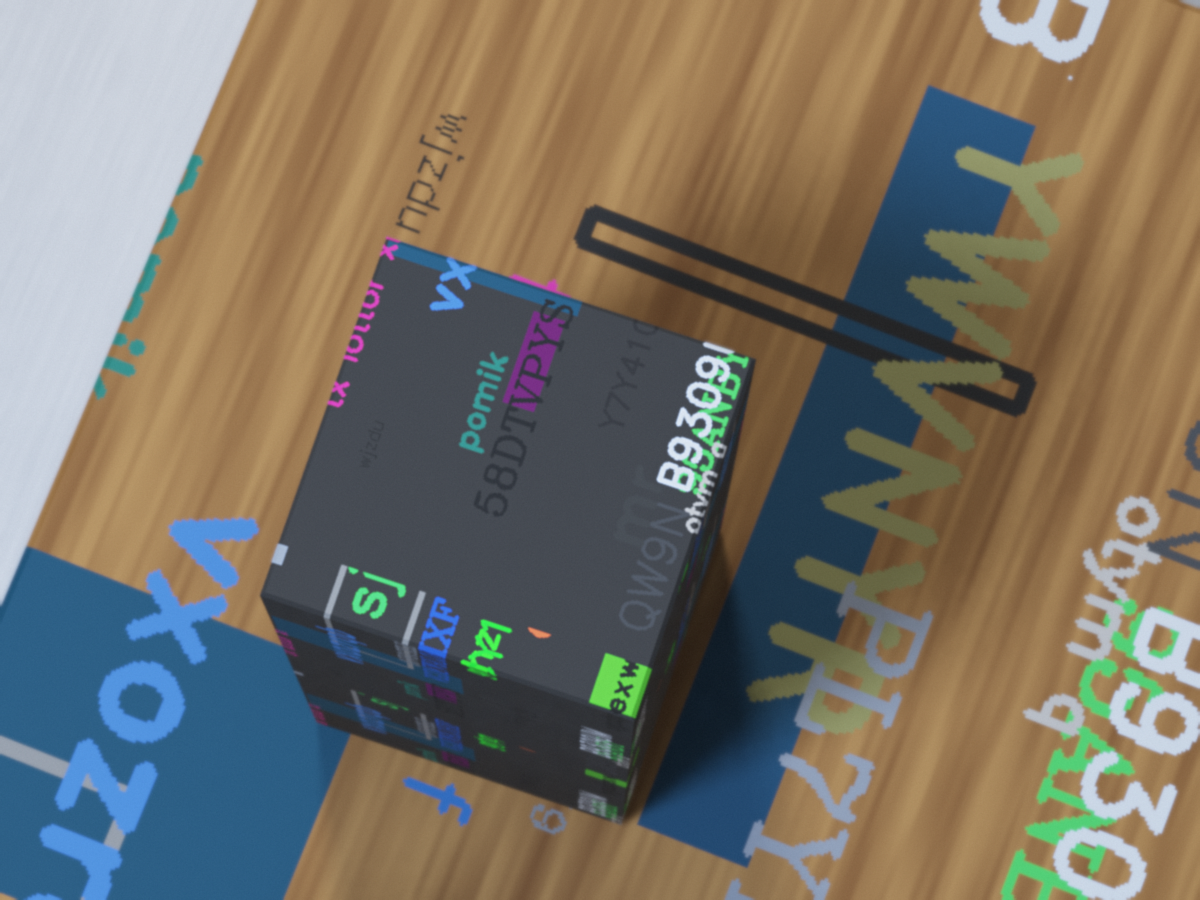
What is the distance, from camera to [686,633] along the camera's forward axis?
1.02 m

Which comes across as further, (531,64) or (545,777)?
(531,64)

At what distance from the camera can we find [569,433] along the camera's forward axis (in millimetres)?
829

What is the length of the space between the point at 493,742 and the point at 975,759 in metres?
0.13

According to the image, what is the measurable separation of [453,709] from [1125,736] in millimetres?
187

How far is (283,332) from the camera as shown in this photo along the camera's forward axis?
3.377ft

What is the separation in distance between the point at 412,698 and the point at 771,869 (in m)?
0.14

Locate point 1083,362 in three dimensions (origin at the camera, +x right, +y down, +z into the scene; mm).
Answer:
(109, -20, 1029)

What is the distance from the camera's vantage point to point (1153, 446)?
102.6cm

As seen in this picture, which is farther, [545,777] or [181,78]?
[181,78]

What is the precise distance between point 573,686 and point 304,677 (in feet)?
0.41

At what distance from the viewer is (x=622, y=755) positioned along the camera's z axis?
878mm

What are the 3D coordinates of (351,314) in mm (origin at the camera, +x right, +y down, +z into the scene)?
(-56, -31, 1030)

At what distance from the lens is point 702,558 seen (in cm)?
93.3

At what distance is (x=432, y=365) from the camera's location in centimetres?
83.1

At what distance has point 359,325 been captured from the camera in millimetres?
832

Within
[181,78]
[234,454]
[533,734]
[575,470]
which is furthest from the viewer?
[181,78]

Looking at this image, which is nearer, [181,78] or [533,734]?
[533,734]

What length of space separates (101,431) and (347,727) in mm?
90

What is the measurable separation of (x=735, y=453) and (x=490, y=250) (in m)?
0.14

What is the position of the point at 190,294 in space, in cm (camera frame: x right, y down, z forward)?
(-9.3, -3.5, 103.1)

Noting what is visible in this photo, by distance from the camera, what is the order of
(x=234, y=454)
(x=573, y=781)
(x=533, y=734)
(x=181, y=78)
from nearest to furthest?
1. (x=533, y=734)
2. (x=573, y=781)
3. (x=234, y=454)
4. (x=181, y=78)

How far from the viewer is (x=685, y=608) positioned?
3.050 ft
